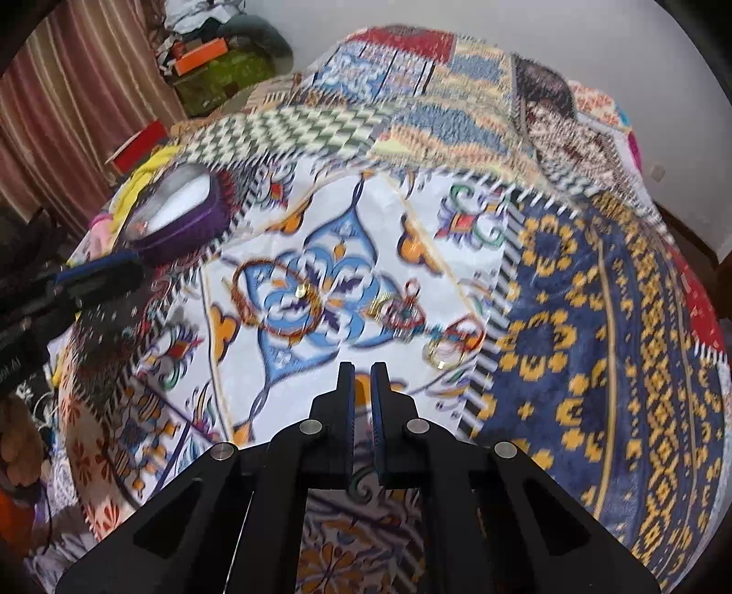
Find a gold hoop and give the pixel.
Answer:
(442,354)

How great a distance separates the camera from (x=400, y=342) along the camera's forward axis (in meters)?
0.147

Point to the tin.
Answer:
[179,214]

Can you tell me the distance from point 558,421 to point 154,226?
293 millimetres

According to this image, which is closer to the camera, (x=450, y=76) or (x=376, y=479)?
(x=376, y=479)

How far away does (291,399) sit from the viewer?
13.3 centimetres

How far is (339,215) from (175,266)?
0.137m

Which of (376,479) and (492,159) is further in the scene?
(492,159)

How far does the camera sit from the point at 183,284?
0.175m

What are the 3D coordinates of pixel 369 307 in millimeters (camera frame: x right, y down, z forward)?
(7, 3, 159)

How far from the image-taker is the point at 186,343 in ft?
0.503

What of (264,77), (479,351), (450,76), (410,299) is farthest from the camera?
(264,77)

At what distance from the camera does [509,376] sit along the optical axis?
0.115 meters

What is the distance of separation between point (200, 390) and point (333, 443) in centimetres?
10.4

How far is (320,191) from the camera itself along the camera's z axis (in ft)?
0.593

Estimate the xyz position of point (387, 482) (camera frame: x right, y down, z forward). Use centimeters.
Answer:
(0.8, 4.8, 6.4)

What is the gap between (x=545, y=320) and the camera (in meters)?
0.121

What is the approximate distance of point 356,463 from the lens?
11.9cm

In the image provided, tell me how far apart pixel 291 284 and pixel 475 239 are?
115mm

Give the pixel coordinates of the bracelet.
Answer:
(275, 296)
